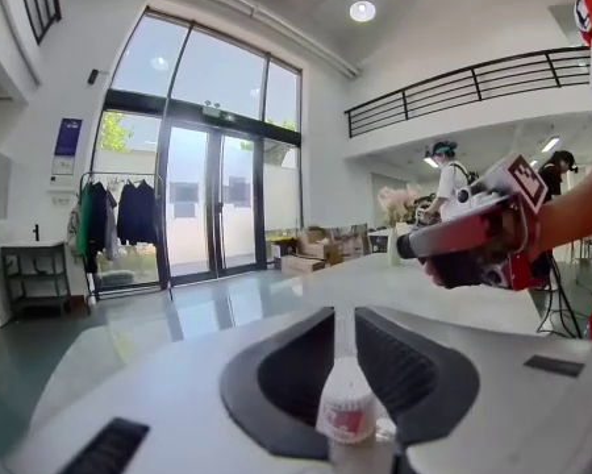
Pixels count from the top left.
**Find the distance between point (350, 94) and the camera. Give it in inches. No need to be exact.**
about 172 inches

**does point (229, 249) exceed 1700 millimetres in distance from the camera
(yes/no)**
yes

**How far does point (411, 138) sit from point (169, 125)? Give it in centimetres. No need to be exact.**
about 447 centimetres

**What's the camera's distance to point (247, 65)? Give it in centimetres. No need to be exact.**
about 319 centimetres

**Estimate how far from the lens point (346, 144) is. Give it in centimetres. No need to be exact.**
about 464 centimetres

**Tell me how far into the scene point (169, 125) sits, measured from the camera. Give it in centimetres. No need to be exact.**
about 264 centimetres

